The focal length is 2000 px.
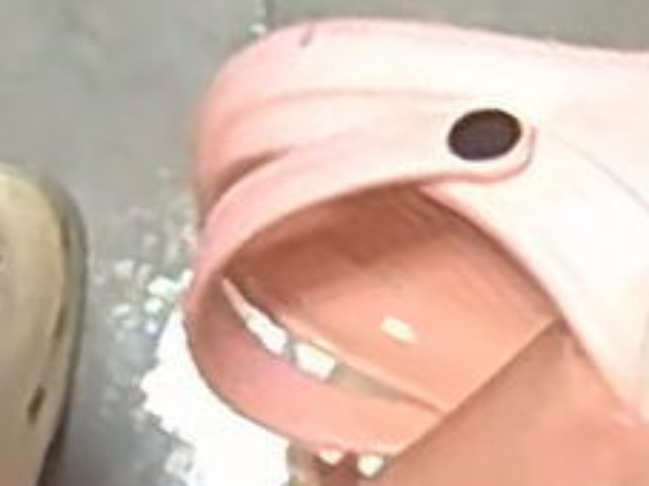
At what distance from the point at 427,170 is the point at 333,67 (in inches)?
1.86

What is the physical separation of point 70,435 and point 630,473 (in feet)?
1.566

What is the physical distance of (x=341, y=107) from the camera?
0.444m

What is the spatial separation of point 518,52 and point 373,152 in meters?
0.041

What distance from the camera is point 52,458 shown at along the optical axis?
0.821 metres

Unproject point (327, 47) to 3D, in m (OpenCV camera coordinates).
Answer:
(0.001, -0.045, 0.462)

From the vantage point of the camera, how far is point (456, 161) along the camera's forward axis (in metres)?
0.423

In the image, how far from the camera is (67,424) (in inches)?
32.71

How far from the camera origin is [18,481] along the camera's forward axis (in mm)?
803

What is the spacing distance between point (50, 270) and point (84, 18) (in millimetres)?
121

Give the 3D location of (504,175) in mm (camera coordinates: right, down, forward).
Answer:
(38, -14, 420)

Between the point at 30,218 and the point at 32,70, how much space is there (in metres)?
0.086

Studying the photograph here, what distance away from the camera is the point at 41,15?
2.902ft

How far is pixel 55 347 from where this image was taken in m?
0.830

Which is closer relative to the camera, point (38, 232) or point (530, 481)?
point (530, 481)

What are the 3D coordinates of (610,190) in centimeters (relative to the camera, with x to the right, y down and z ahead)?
(6.0, -1.1, 41.8)

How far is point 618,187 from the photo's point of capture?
0.418 metres

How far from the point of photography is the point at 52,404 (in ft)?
2.706

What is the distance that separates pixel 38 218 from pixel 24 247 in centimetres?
1.3
